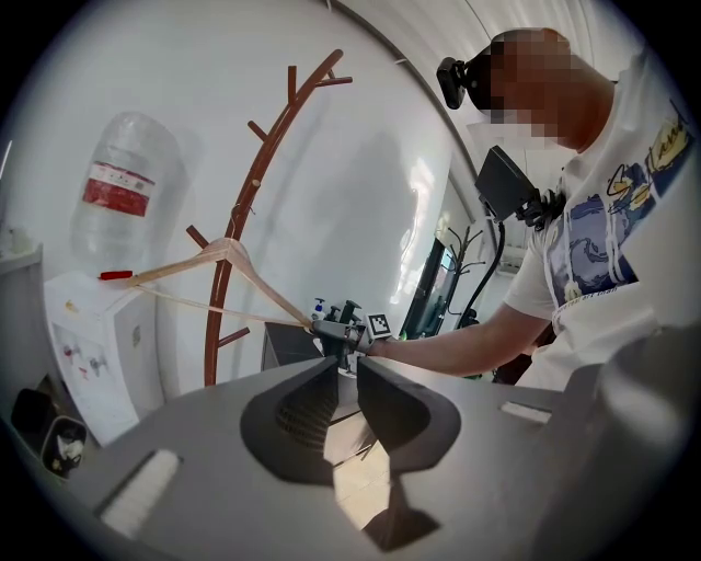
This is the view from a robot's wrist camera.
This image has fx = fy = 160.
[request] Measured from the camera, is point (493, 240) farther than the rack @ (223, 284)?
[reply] yes
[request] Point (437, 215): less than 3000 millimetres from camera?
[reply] yes
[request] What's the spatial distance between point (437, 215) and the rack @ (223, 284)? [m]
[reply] Approximately 1.544 metres.
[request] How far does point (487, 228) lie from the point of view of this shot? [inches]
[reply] It's 101.3 inches away.
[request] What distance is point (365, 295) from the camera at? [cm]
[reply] Point (365, 295) sits about 98.8 centimetres away.
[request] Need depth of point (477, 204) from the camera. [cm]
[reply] Around 204.2 centimetres.
